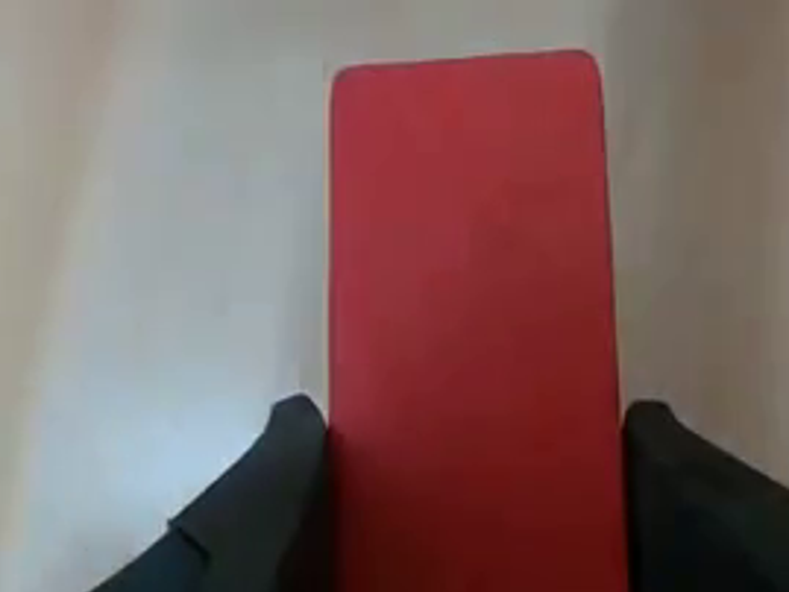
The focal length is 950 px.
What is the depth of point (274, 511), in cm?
7.7
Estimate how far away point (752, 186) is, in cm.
17.1
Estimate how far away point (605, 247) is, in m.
0.10
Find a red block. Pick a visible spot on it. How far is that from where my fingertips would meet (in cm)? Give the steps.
Where the fingertips would meet: at (466, 455), depth: about 11.0 cm
Red block: at (476, 458), depth: about 9.4 cm
Forward = object depth - fingertip depth = 9.4 - 11.0 = -1.6 cm
Right of the fingertips: about 0.0 cm
Down from the fingertips: about -0.2 cm
Total distance = sqrt(forward^2 + right^2 + down^2) = sqrt((-1.6)^2 + 0.0^2 + (-0.2)^2) = 1.6 cm
